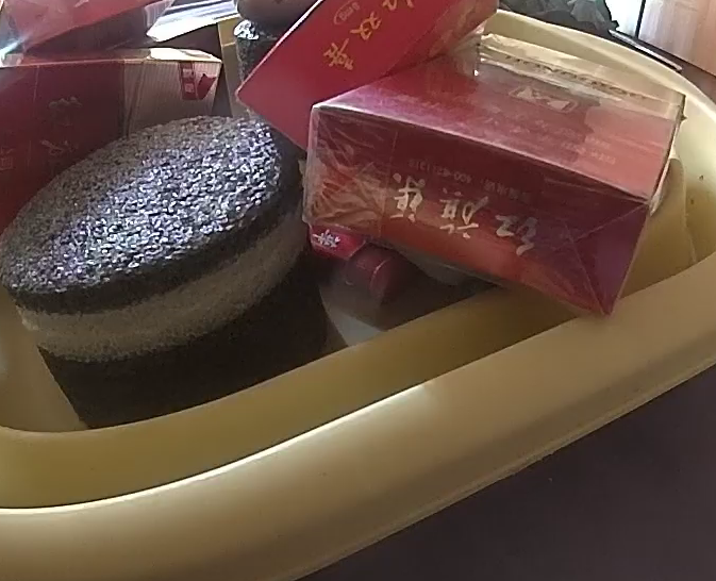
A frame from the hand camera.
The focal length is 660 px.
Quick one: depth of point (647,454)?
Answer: Approx. 12.6 centimeters
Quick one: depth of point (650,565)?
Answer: Approx. 10.6 centimeters
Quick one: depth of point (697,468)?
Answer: Approx. 12.2 centimeters
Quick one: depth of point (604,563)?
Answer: Approx. 10.8 centimeters
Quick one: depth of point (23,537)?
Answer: Approx. 7.9 centimeters
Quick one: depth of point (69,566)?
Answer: Approx. 7.6 centimeters
